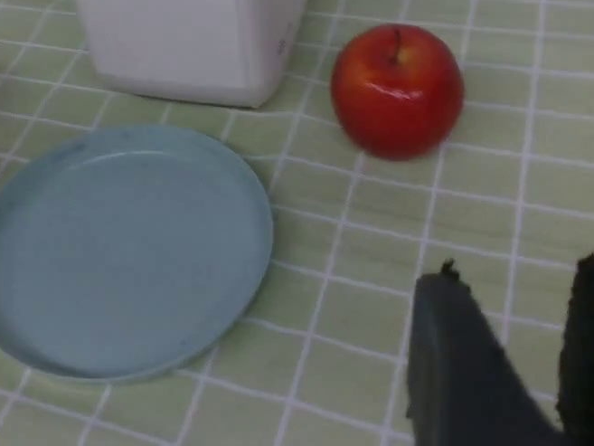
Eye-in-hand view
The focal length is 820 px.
the apple at 396,78 est. width: 7.6 cm
the apple at 396,78 depth from viewpoint: 47.6 cm
